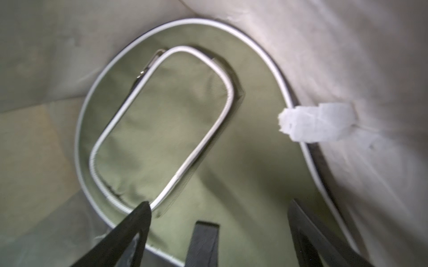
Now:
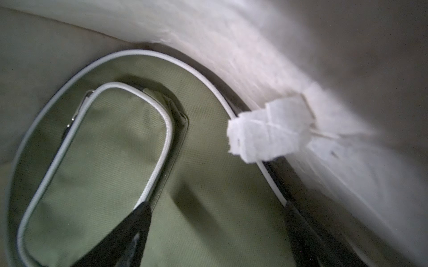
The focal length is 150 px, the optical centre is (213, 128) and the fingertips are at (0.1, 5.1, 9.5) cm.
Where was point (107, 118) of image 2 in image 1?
[173, 77]
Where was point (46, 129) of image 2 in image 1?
[115, 75]
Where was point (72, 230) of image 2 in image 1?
[133, 163]
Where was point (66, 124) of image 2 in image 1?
[135, 75]
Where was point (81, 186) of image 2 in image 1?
[144, 130]
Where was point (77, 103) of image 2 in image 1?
[146, 58]
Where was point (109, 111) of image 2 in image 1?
[177, 71]
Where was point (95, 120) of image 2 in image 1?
[163, 77]
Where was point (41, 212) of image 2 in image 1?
[109, 143]
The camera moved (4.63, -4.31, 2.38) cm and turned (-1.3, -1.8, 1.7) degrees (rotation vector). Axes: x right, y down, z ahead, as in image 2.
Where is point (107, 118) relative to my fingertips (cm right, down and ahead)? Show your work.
In image 1: (173, 77)
Lens distortion: small
Corrected for the turn = (173, 77) rotated by (1.3, 1.8, -1.7) degrees = (176, 75)
Shift in x = 176 − 107 = 69 px
Pixels from centre = 176 − 213 = -37 px
Depth = (focal length × move right − pixels from centre × move ahead) ÷ shift = (150 × 4.63 − (-37) × 2.38) ÷ 69 = (694.5 − (-88.06)) ÷ 69 = 782.56 ÷ 69 = 11.3 cm
Right of the camera = (x − centre x) × depth ÷ focal length = (107 − 213) × 11.3 ÷ 150 = -8.0 cm
Down from the camera = (y − centre y) × depth ÷ focal length = (118 − 128) × 11.3 ÷ 150 = -0.8 cm
Offset = (right, down, depth) − fingertips = (-8.0, -0.8, 11.3) − (0.1, 5.1, 9.5) = (-8.1, -5.9, 1.8) cm
Between the fingers? no
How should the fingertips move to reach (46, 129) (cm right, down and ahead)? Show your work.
In image 1: (115, 75)
Lens distortion: small
Corrected for the turn = (115, 75) rotated by (1.3, 1.8, -1.7) degrees = (119, 75)
Shift in x = 119 − 46 = 73 px
Pixels from centre = 119 − 213 = -94 px
Depth = (focal length × move right − pixels from centre × move ahead) ÷ shift = (150 × 4.63 − (-94) × 2.38) ÷ 73 = (694.5 − (-223.72)) ÷ 73 = 918.22 ÷ 73 = 12.6 cm
Right of the camera = (x − centre x) × depth ÷ focal length = (46 − 213) × 12.6 ÷ 150 = -14.0 cm
Down from the camera = (y − centre y) × depth ÷ focal length = (129 − 128) × 12.6 ÷ 150 = 0.1 cm
Offset = (right, down, depth) − fingertips = (-14.0, 0.1, 12.6) − (0.1, 5.1, 9.5) = (-14.1, -5.0, 3.1) cm
Between the fingers? no
